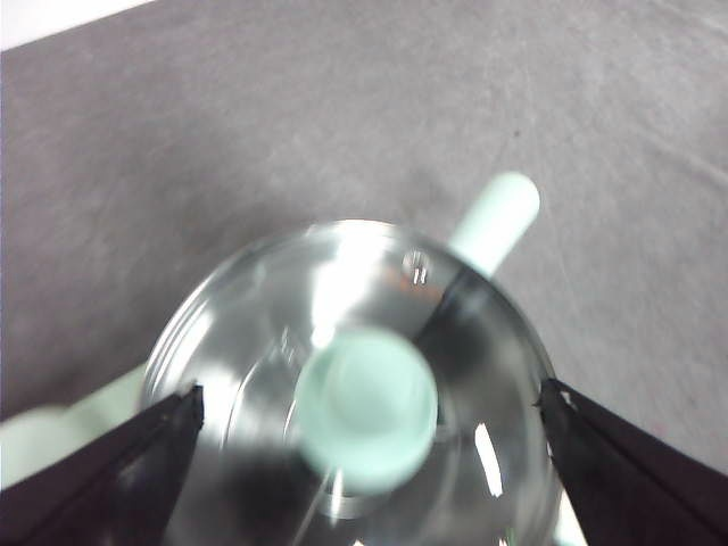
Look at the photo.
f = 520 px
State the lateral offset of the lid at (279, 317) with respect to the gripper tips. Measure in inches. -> Just about 1.6 inches left.
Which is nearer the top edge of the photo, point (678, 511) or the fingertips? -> The fingertips are closer to the top edge than point (678, 511).
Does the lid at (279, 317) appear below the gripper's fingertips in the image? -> No.
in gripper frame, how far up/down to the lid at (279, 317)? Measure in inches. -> Move the gripper 1.0 inches down.
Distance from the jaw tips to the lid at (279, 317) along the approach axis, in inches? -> Roughly 3.9 inches ahead of the tips.
